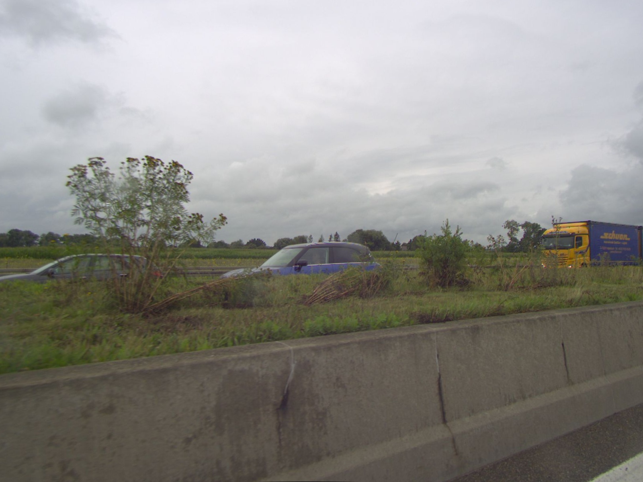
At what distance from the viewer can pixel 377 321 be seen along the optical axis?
9.23 feet

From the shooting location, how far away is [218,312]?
10.7ft

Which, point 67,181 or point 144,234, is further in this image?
point 144,234

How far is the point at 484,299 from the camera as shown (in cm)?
398

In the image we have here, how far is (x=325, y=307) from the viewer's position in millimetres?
3529

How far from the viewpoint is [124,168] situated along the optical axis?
3434mm

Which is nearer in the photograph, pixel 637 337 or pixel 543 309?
pixel 543 309

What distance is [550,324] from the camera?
3515 mm

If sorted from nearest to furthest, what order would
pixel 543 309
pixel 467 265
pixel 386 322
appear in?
pixel 386 322 < pixel 543 309 < pixel 467 265

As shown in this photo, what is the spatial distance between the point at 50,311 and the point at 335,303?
2.56 meters

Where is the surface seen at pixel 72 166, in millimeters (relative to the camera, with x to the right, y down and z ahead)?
(-2122, -612, 3321)

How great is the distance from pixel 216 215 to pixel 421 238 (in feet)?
10.1

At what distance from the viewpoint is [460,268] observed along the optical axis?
222 inches

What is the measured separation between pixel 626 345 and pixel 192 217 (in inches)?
184

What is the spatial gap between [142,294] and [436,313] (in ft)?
8.29

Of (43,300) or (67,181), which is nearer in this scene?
(67,181)

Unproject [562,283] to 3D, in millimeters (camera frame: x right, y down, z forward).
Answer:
(4048, 694, 6767)

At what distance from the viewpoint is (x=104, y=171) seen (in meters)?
3.59

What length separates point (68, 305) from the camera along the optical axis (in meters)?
3.52

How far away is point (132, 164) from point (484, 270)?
5.77 meters

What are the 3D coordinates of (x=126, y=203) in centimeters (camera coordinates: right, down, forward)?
(-184, -34, 367)

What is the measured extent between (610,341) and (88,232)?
16.5 feet

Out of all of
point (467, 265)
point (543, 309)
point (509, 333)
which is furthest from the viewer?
point (467, 265)
